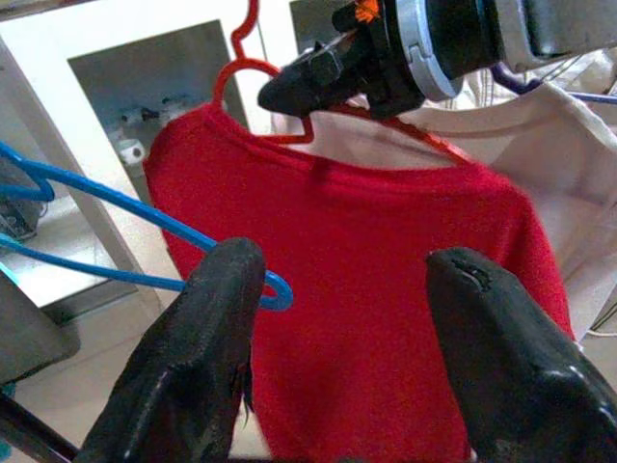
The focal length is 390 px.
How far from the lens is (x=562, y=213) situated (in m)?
0.246

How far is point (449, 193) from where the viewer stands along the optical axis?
0.733 ft

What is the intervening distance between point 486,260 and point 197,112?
0.262 metres

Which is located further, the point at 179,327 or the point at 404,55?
the point at 404,55

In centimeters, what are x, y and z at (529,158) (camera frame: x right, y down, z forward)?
(14.0, -5.0, 24.9)

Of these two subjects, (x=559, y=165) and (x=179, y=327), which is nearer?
(x=179, y=327)

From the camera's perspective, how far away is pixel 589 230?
0.781 ft

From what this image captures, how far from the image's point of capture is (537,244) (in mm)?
210

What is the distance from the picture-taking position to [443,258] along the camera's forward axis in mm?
91

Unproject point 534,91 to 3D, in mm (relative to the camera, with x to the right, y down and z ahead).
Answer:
(133, -86, 231)

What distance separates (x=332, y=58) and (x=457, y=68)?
0.056 metres

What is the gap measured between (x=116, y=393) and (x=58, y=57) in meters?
0.656

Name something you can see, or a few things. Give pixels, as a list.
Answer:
- hook [241,53]

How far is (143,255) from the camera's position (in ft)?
2.568

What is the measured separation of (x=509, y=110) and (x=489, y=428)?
23.0 centimetres

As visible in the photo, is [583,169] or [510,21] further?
[583,169]

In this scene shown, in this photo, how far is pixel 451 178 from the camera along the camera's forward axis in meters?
0.222

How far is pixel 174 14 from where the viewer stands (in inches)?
22.78
